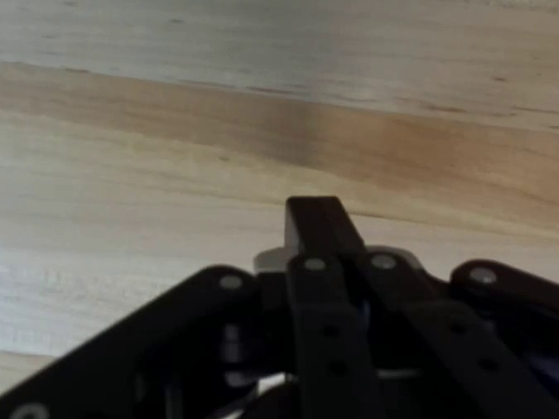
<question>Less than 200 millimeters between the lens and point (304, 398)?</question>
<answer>Yes.</answer>
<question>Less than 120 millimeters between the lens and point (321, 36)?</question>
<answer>No.</answer>
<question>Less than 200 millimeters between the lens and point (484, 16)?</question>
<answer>Yes.</answer>
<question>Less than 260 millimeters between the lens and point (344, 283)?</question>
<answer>Yes.</answer>
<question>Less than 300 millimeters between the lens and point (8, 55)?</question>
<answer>Yes.</answer>
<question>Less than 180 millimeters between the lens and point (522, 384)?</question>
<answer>Yes.</answer>
